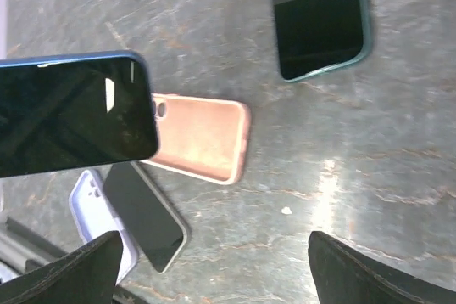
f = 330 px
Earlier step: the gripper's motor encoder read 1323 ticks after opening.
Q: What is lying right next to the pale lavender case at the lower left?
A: a dark-screened phone
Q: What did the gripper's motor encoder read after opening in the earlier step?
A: The gripper's motor encoder read 1323 ticks after opening.
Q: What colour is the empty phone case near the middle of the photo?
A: peachy pink
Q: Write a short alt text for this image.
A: Several phones and phone cases are spread over a grey marbled surface, with dark gripper fingers at the bottom edge.
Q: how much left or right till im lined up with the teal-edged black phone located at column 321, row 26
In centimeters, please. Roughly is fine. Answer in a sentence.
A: It's 8 centimeters right.
